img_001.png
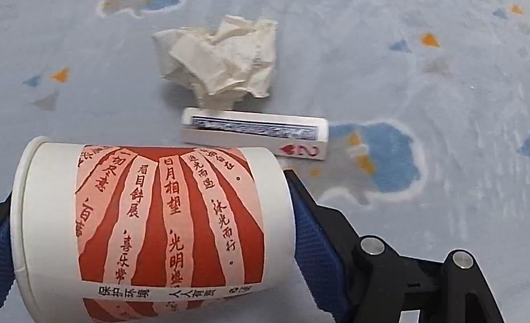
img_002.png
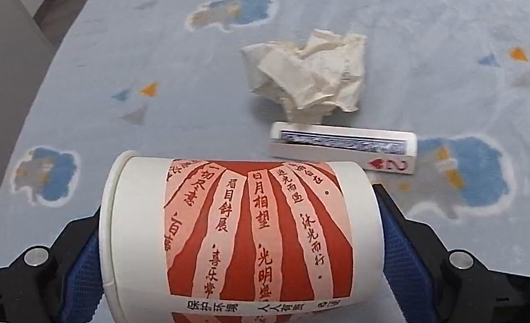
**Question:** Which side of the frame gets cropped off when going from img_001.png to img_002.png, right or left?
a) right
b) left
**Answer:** a)

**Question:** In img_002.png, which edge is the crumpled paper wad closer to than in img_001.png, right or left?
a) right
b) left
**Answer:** a)

